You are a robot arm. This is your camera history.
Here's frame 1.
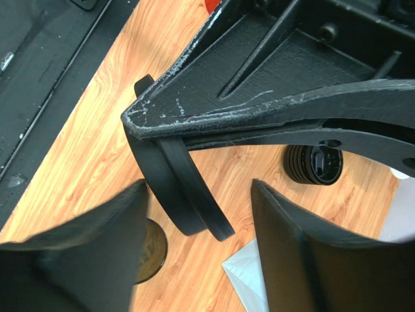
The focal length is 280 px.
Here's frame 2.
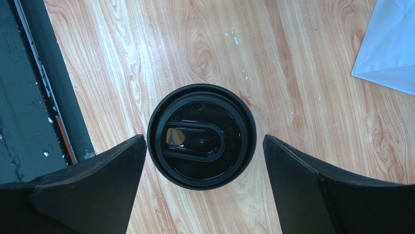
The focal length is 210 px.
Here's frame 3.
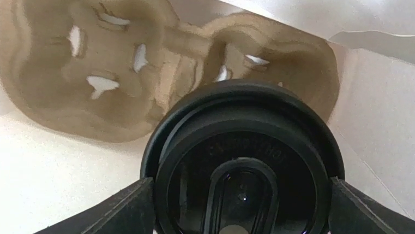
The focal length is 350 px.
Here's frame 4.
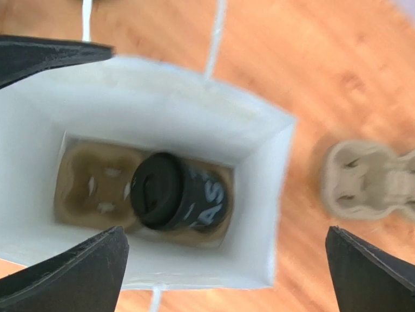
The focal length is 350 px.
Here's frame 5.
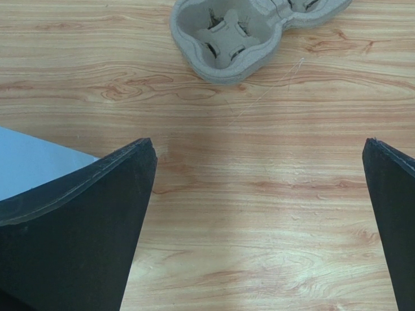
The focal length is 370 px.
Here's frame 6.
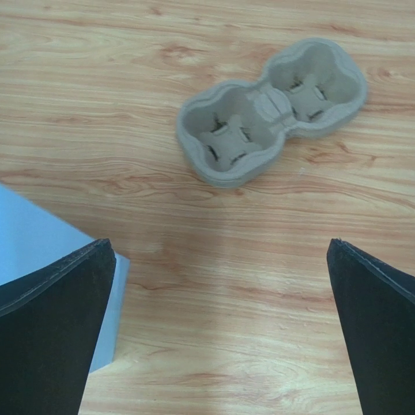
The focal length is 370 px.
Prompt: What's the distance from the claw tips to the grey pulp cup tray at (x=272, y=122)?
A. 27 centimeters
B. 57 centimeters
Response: A

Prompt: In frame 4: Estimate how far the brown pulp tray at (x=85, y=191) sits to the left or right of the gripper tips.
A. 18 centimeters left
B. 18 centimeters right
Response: A

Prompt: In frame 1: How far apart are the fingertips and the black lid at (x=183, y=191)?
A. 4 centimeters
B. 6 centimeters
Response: A

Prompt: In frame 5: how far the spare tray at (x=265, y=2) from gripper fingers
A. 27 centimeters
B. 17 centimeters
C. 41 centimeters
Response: A

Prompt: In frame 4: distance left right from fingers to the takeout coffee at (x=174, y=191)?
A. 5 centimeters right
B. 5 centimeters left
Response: B

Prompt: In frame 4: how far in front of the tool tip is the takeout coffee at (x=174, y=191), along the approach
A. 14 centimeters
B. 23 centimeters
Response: A

